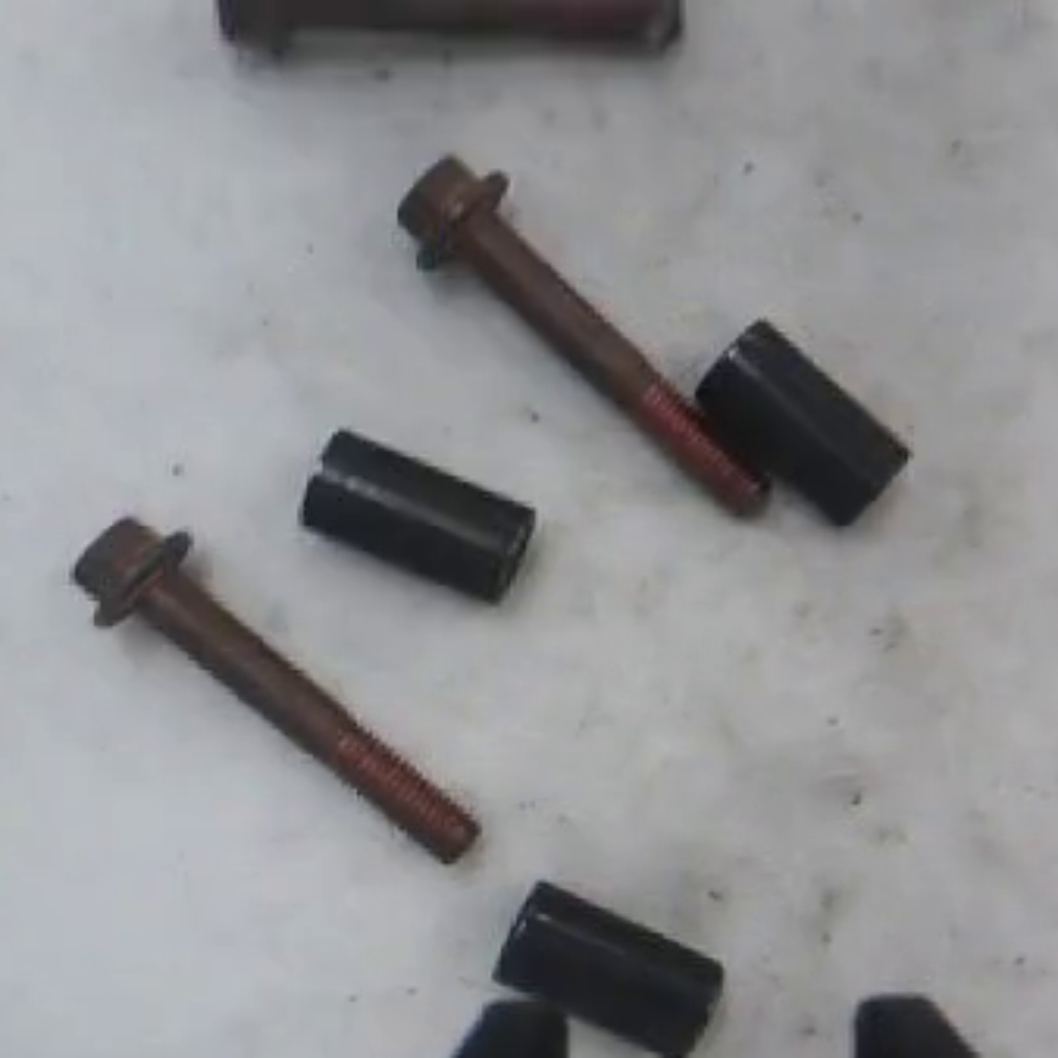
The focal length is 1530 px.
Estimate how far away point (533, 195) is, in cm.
25.5
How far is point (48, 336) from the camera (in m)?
0.25
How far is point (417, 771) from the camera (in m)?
0.25
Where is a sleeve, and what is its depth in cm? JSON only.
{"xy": [611, 975], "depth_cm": 23.9}
